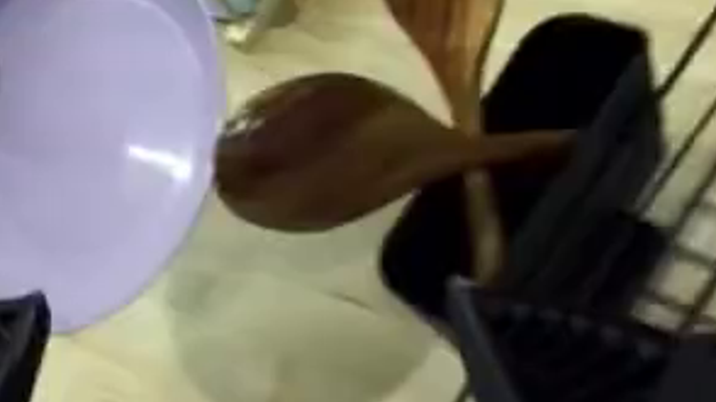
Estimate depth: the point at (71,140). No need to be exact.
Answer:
383 millimetres
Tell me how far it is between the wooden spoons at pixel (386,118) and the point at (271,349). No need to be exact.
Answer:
244 millimetres
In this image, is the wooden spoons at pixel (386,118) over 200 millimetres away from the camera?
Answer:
Yes
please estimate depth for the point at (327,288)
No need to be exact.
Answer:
545 millimetres
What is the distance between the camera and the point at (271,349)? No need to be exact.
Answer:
539 millimetres
